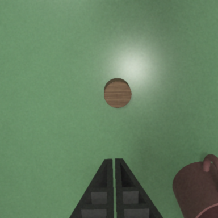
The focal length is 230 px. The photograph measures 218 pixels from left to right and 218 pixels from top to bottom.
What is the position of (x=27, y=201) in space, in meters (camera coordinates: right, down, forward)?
(-0.137, 0.157, 0.383)

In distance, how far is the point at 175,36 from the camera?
292 millimetres

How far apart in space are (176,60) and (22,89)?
212 mm

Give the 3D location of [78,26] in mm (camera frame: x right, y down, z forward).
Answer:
(-38, -104, 285)

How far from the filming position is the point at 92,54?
0.298 meters

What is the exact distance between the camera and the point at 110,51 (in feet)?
0.976

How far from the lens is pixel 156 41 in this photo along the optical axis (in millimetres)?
294

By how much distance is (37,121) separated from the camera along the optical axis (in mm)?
331

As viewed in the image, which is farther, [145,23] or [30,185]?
[30,185]

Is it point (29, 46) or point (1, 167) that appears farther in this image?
point (1, 167)

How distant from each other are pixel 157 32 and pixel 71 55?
0.114 metres

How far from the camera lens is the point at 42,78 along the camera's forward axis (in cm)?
30.8

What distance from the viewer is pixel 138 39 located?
0.960 feet

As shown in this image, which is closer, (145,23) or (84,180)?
(145,23)

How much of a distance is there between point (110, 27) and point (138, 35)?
36 millimetres

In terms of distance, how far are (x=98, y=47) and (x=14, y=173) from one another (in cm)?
23.9

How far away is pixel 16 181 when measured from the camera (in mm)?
368
